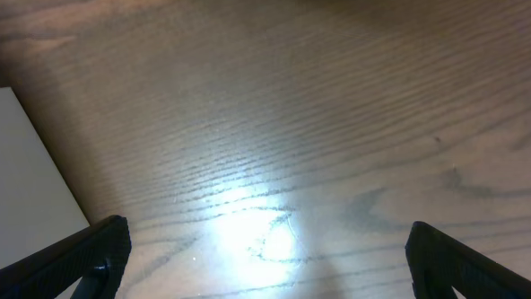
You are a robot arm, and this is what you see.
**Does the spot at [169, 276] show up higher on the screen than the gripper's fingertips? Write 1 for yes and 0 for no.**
0

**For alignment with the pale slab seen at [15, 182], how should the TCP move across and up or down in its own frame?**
left: 6.7 in and down: 1.6 in

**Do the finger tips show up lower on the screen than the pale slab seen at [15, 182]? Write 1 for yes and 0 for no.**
1

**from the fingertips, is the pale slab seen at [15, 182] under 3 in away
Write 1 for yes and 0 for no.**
0

